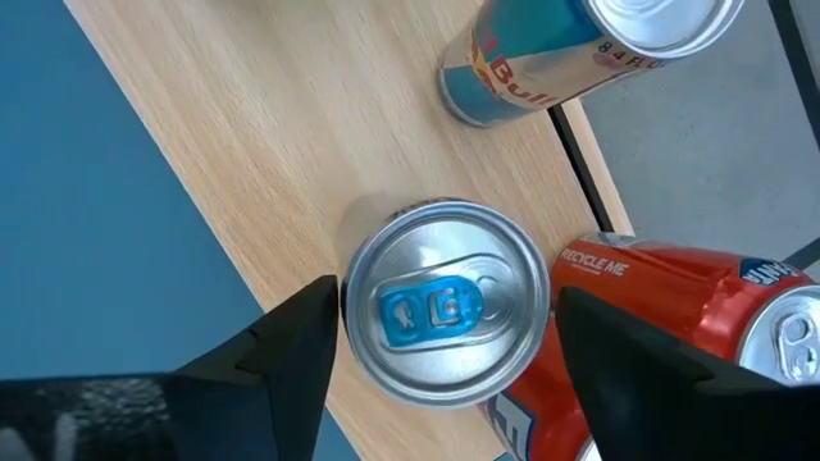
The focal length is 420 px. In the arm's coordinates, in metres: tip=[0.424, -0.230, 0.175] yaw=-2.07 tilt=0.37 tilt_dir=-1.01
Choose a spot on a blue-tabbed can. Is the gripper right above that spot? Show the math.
Blue-tabbed can: at (445, 314)
Where the gripper would land: (454, 302)
Offset right in the picture ~ -0.005 m
Offset up in the picture ~ -0.001 m
Picture right, in the arm's axes = (cos(yaw), sin(yaw)) = (cos(-2.07), sin(-2.07)) = (-0.479, -0.878)
Picture up, in the arm's axes = (-sin(yaw), cos(yaw)) = (0.878, -0.479)
Move = offset right * picture right + offset up * picture up = -0.005 * (-0.479, -0.878) + (-0.001) * (0.878, -0.479) = (0.002, 0.005) m
New position = tip + move = (0.424, -0.230) + (0.002, 0.005) = (0.426, -0.225) m
Distance to move = sqrt(0.002**2 + 0.005**2) = 0.005 m
Lined up (within 0.02 m)? 0.005 < 0.02, so yes
